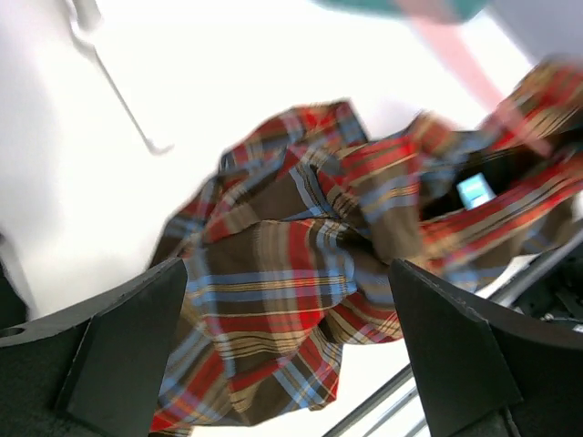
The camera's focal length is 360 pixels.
the point at (138,68) observed depth = 46 cm
depth order the point at (320,137) vs the point at (530,60) - farther = the point at (530,60)
camera range to the point at (160,339) = 12 cm
greater camera distance (the point at (516,286), the point at (345,16)) = the point at (345,16)
depth reading for the point at (128,298) = 10 cm
